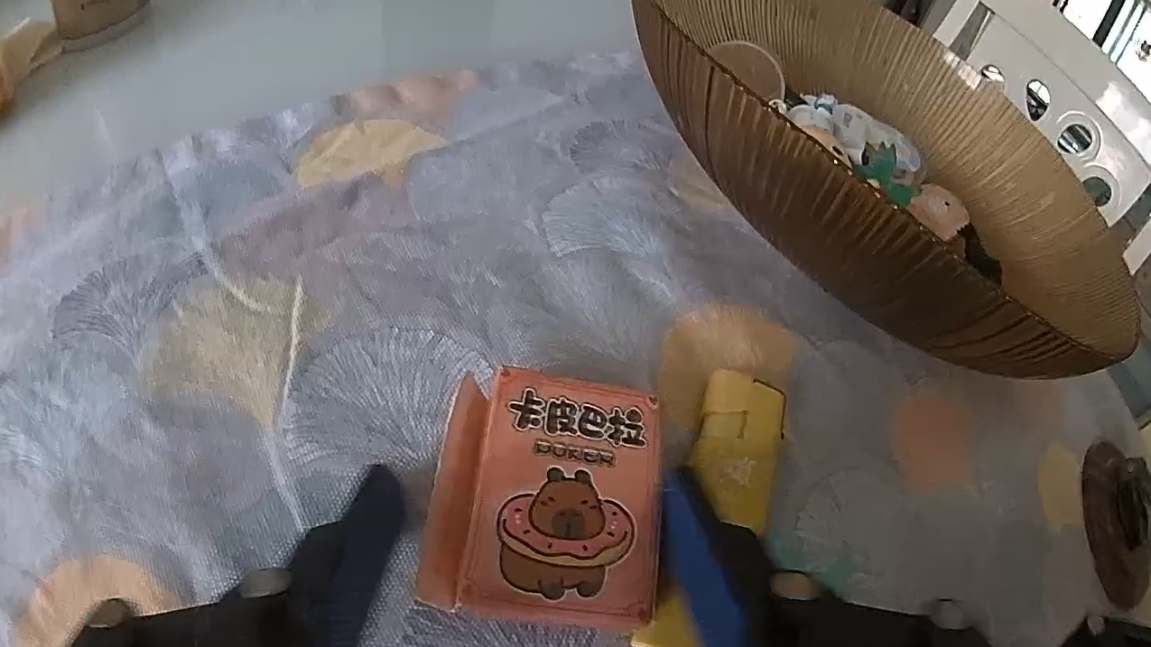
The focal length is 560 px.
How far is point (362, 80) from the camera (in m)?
0.22
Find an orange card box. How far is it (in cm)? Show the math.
Position in the image: (544, 494)
Opposite edges: (435, 482), (657, 512)
Size in pixels = √((657 - 435)² + (512 - 482)²) = 224 px
True size ≈ 4.7 cm
Distance from the camera = focal length × true size / size in pixels = 560 × 4.7 / 224 = 11.8 cm
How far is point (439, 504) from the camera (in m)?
0.11
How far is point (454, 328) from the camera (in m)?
0.15
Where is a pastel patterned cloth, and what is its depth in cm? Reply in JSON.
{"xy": [163, 368], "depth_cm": 12.9}
